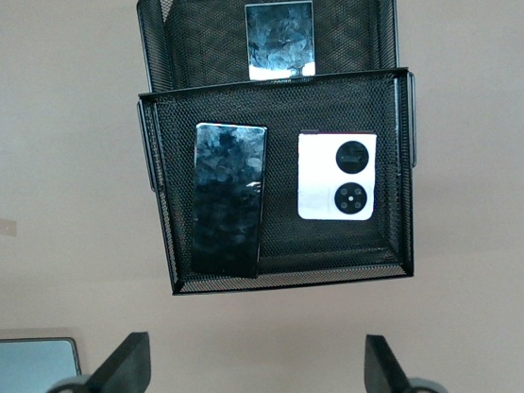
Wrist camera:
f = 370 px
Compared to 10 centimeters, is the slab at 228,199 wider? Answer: No.
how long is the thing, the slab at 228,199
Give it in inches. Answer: 6.1 inches.
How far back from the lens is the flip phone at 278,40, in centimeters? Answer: 40.3 centimeters.
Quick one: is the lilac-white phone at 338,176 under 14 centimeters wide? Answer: Yes.
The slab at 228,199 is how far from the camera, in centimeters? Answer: 37.0 centimeters.
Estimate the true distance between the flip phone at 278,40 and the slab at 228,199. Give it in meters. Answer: 0.188 meters.
